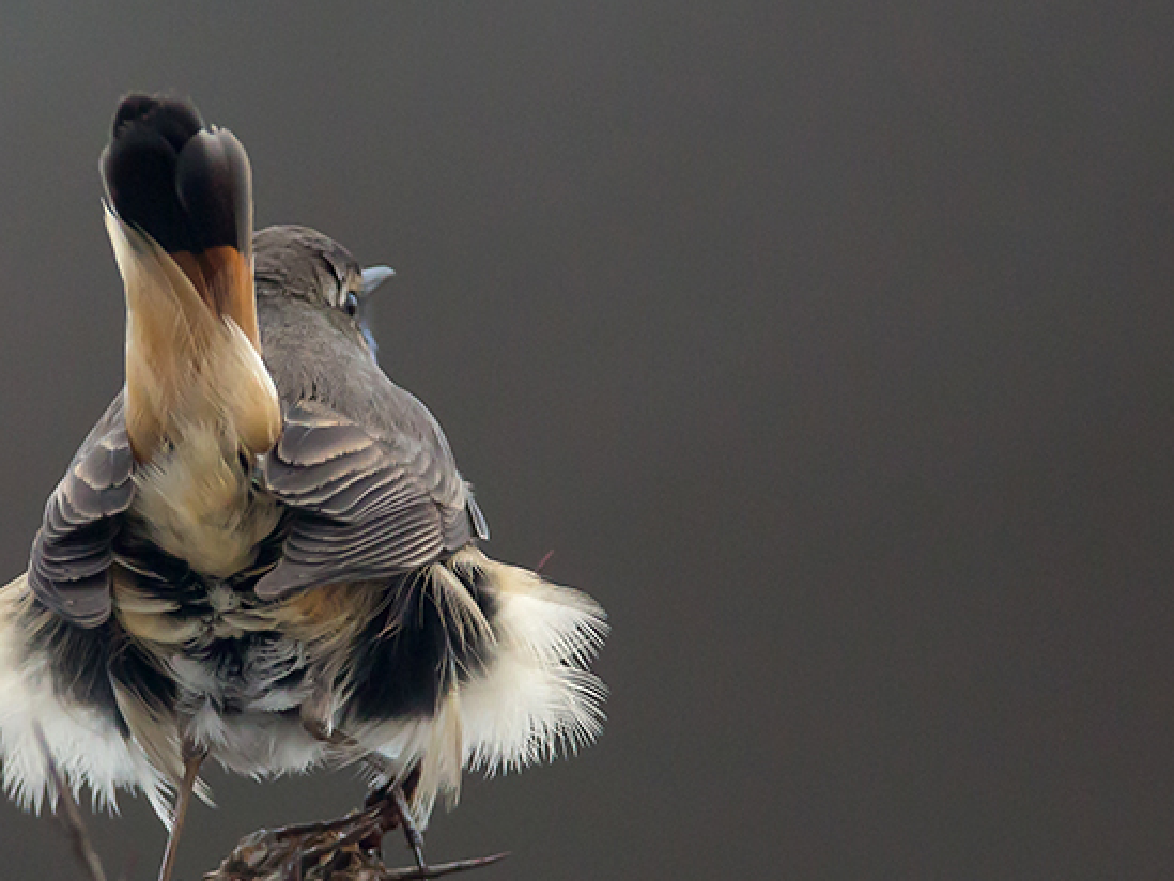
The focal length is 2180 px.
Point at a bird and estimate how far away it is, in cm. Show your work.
Location: (251, 548)
Opposite edges: (157, 101), (296, 770)
Size in pixels = sqrt((296 - 157)**2 + (770 - 101)**2) = 683 px
Real size ~ 10.0 cm
Depth = focal length * real size / size in pixels = 2180 * 10.0 / 683 = 31.9 cm
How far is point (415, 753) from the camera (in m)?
0.337
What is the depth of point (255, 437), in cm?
29.8
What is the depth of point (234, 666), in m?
0.315
